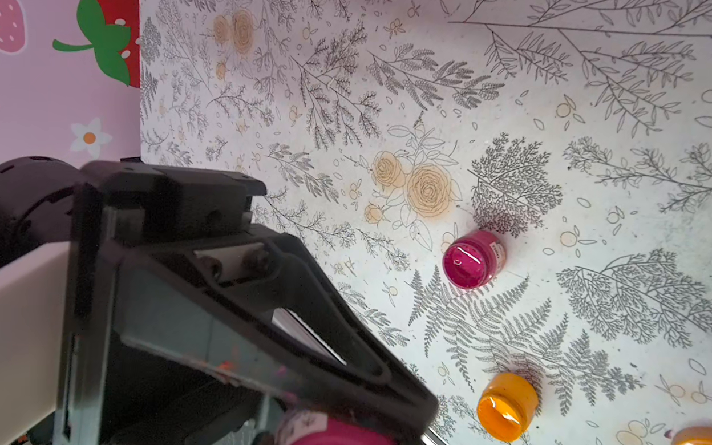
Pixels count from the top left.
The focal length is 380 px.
- In the actual world, the spot at pixel x=421, y=393 is how far from the spot at pixel x=709, y=285 in inches? Roughly is fine.
- 8 inches
- Between the spot at pixel x=587, y=243 and the spot at pixel x=297, y=7, what's the distance in inches? Roughly is fine.
- 12 inches
- Distance of the spot at pixel x=709, y=285 from camera < 12 inches?
- Yes
- So how far is the spot at pixel x=673, y=327 from the spot at pixel x=501, y=141 in inches? Roughly is fine.
- 5 inches
- the depth at the spot at pixel x=702, y=205 in inches? Roughly is fine.
- 8 inches
- Is the spot at pixel x=673, y=327 further away from the camera than the spot at pixel x=421, y=393?
- Yes
